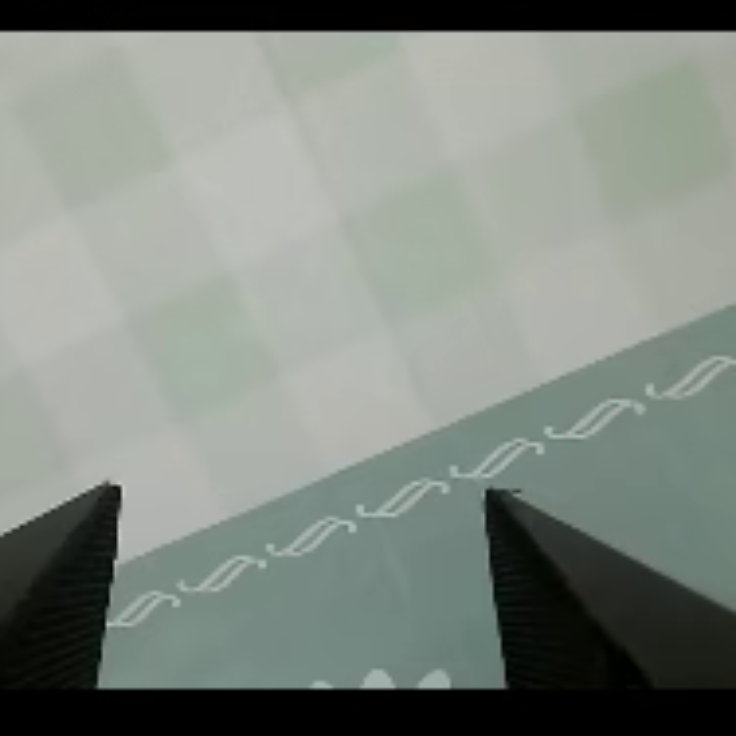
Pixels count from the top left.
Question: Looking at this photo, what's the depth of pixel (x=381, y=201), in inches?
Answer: 11.8 in.

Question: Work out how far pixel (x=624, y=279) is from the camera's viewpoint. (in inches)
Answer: 12.1 in.

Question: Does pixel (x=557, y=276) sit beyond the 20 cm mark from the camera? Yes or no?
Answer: Yes.

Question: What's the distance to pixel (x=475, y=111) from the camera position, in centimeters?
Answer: 29.2 cm.

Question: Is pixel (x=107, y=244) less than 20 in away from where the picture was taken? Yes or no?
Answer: Yes.

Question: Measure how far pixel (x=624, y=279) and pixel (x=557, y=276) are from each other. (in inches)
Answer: 0.8 in.

